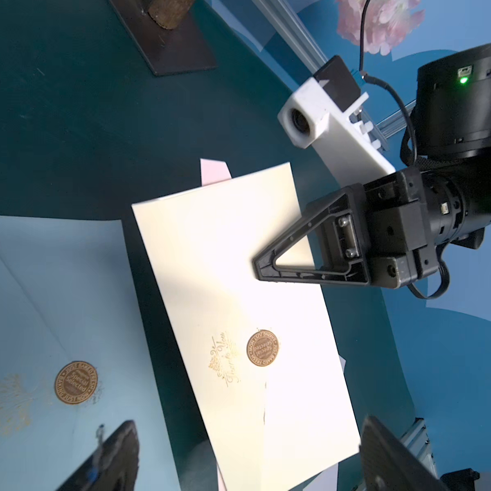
- If this photo were flipped top to bottom, would the pale blue envelope at column 39, row 304 appear to the right or left of the cream envelope at column 275, row 411?
- Left
- Scanning the image column by column from right to left, which do you reach first, the cream envelope at column 275, row 411 or the pale blue envelope at column 39, row 304?
- The cream envelope
- If the round gold seal at column 74, row 384 were slid straight up to the top edge of the photo, would it still be in the left half?
- Yes
